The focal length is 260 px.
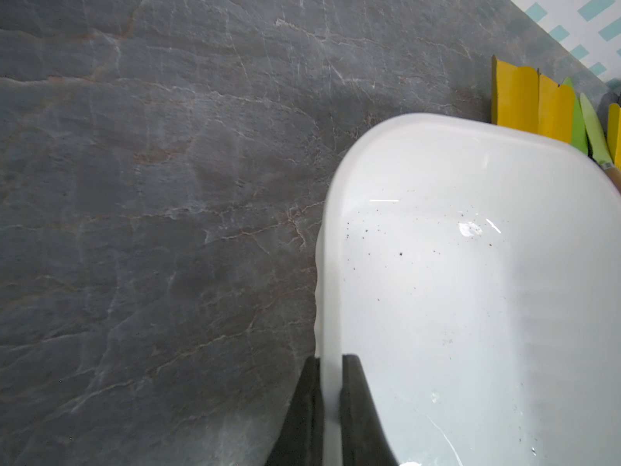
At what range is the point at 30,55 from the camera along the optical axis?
11.8 cm

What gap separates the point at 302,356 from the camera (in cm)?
13.9

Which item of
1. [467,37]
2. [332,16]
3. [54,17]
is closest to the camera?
[54,17]

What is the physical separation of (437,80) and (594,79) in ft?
1.29

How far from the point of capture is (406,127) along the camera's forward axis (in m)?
0.10

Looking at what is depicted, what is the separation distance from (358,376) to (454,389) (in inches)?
4.56

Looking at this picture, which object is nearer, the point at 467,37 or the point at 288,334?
the point at 288,334

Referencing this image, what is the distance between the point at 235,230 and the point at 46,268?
72 mm

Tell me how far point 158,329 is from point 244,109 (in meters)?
0.11

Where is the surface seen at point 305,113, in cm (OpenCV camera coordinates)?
(-0.2, -7.1, 16.5)

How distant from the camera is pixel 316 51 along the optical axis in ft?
0.58

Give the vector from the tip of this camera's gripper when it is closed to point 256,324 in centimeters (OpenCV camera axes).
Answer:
(-3.3, -0.6, 3.8)

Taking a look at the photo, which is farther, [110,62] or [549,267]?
[549,267]

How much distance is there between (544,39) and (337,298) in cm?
48.5

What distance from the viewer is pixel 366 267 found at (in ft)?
0.51

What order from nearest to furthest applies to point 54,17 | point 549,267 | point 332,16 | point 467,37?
point 54,17, point 549,267, point 332,16, point 467,37

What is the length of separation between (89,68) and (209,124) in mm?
53

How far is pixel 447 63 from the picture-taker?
23.3cm

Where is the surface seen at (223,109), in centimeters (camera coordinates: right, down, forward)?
(-4.7, -6.4, 14.6)

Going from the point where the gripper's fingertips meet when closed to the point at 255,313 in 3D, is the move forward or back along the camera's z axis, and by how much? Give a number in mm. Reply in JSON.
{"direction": "forward", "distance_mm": 39}

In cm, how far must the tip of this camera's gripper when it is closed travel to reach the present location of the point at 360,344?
5.2

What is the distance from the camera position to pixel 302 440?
0.200 feet

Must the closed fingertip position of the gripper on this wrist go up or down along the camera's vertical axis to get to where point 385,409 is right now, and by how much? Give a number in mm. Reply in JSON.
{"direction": "down", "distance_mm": 41}

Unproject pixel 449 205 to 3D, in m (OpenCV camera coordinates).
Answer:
(0.094, -0.018, 0.170)

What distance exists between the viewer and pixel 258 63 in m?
0.16

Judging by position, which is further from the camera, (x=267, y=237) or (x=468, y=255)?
(x=468, y=255)

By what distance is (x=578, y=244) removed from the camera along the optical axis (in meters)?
0.14
